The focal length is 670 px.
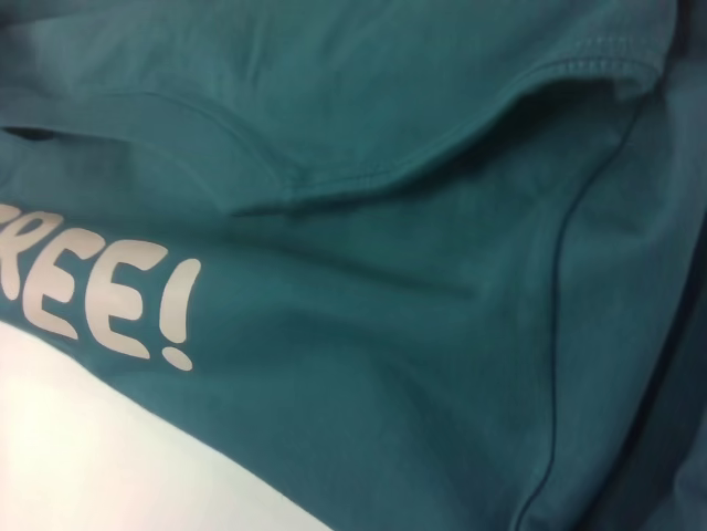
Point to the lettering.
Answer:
[111, 293]

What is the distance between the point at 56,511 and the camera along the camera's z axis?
1.058 ft
